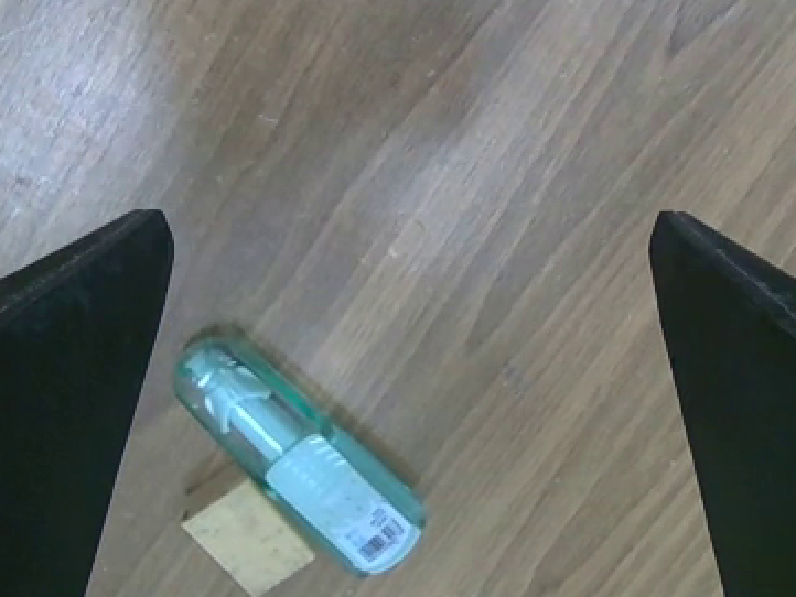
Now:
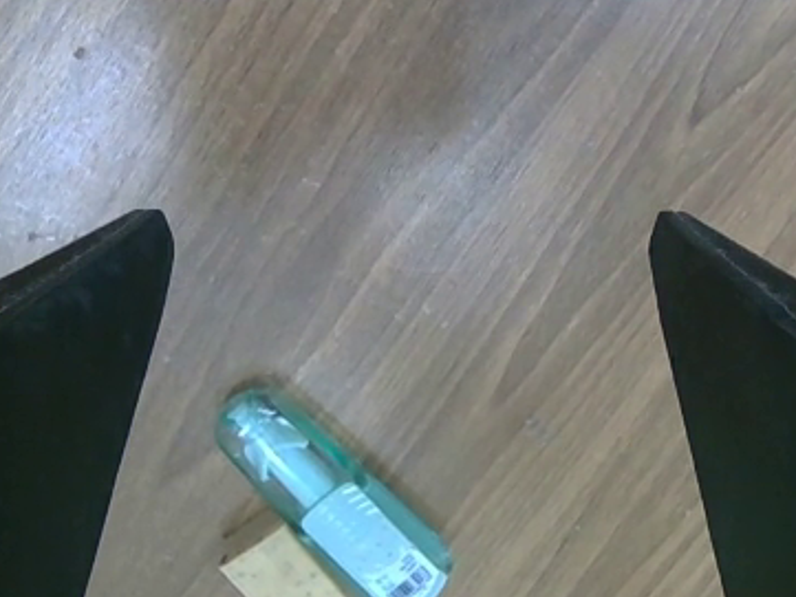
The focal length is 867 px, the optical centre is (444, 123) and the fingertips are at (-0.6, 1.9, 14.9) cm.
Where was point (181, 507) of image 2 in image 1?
[143, 462]
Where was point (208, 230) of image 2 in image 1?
[160, 169]
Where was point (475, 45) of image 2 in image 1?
out of view
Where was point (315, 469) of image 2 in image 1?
[279, 421]
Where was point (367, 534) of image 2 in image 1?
[335, 487]
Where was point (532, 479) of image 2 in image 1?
[509, 429]
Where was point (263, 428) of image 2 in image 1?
[223, 378]
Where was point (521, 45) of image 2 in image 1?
out of view
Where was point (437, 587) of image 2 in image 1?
[410, 541]
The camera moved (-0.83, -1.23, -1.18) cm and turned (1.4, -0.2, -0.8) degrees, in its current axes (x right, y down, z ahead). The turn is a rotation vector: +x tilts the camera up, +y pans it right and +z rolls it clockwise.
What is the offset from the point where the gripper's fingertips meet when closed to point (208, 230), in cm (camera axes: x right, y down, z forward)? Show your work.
Same point in image 1: (160, 169)
Lens distortion: small
With the camera's turn undone = (160, 169) rotated by (-1.4, 0.2, 0.8) degrees = (162, 186)
Parallax in x = 162 − 208 = -46 px
Pixels from centre = 162 − 444 = -282 px
Depth = (focal length × move right − pixels from centre × move ahead) ÷ parallax = (867 × (-0.83) − (-282) × (-1.18)) ÷ (-46) = (-719.61 − 332.76) ÷ (-46) = -1052.37 ÷ (-46) = 22.9 cm
Right of the camera = (x − centre x) × depth ÷ focal length = (208 − 444) × 22.9 ÷ 867 = -6.2 cm
Down from the camera = (y − centre y) × depth ÷ focal length = (230 − 123) × 22.9 ÷ 867 = 2.8 cm
Offset = (right, down, depth) − fingertips = (-6.2, 2.8, 22.9) − (-0.6, 1.9, 14.9) = (-5.6, 0.9, 8.0) cm
Between the fingers? no
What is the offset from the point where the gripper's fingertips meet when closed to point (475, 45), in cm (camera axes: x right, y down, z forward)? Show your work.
Same point in image 1: out of view, so can't triangulate
Depth by eye ≈ 22.7 cm
Right of the camera = (x − centre x) × depth ÷ focal length = (475 − 444) × 22.7 ÷ 867 = 0.8 cm
Down from the camera = (y − centre y) × depth ÷ focal length = (45 − 123) × 22.7 ÷ 867 = -2.0 cm
Offset = (right, down, depth) − fingertips = (0.8, -2.0, 22.7) − (-0.6, 1.9, 14.9) = (1.4, -3.9, 7.8) cm
Between the fingers? no
